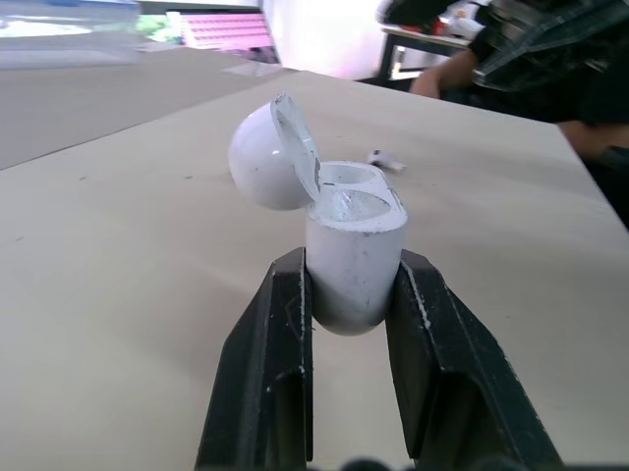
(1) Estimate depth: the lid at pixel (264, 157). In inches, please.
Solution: About 2.6 inches from the camera.
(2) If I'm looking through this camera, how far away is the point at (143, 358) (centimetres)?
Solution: Estimated at 13.1 centimetres.
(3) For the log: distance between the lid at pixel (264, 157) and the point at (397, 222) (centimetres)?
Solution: roughly 2.7 centimetres
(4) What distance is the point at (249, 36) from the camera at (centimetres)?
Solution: 105.3 centimetres from the camera.
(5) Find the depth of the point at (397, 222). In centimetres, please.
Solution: Estimated at 7.3 centimetres.
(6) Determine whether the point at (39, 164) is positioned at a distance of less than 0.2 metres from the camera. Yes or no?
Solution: no
